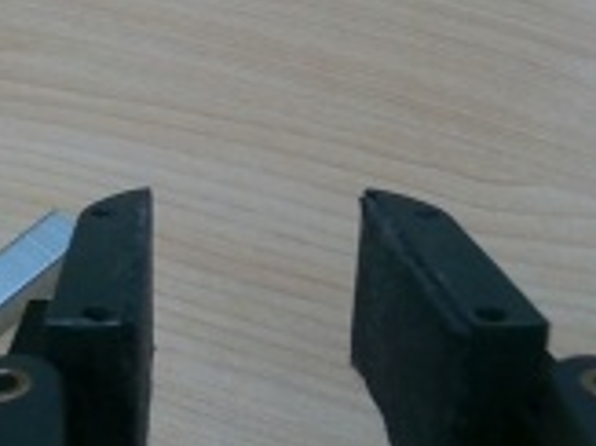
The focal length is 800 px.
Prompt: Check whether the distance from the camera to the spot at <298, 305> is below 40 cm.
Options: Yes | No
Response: Yes

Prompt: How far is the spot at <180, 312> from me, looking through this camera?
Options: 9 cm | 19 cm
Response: 19 cm

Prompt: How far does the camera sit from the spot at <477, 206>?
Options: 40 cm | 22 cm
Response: 22 cm

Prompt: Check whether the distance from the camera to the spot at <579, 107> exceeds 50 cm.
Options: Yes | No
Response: No

